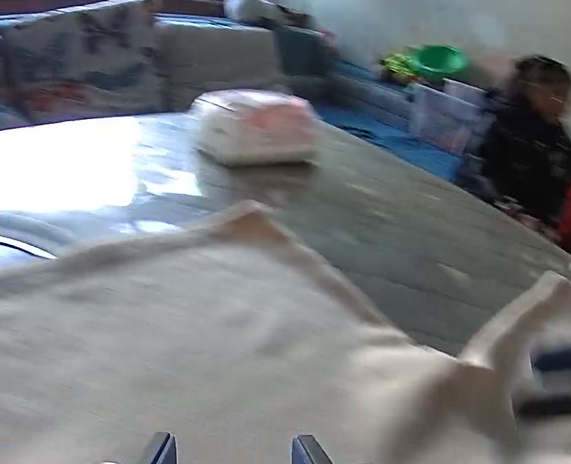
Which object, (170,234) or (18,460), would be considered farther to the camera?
(170,234)

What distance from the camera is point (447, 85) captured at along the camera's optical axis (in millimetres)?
2083

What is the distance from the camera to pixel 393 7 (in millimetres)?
2456

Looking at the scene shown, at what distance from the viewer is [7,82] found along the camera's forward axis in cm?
154.4

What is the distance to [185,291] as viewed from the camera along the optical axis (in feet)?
0.96

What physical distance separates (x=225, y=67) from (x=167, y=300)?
1.96m

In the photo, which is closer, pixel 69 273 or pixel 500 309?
pixel 69 273

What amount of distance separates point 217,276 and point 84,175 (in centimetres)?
20.3

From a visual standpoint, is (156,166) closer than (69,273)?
No

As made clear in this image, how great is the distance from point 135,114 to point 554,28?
1778 mm

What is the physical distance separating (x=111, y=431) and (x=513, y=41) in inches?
92.89

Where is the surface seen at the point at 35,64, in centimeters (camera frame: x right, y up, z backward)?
(-84.9, 62.5, -159.4)

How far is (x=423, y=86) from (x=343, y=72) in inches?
21.14

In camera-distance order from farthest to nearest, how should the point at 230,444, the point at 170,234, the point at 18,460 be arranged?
the point at 170,234, the point at 230,444, the point at 18,460

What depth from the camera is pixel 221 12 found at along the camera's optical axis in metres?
2.56

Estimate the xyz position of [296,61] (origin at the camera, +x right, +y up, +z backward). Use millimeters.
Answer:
(67, 848, -2466)

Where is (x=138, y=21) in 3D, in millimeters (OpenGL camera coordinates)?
(-541, 837, -1831)

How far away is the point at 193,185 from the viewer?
0.45m

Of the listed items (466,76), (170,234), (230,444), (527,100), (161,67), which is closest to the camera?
(230,444)

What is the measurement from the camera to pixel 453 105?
2.04 m

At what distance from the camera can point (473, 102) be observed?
200.6cm

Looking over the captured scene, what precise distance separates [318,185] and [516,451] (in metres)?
0.34

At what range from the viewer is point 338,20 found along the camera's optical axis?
2.71 meters
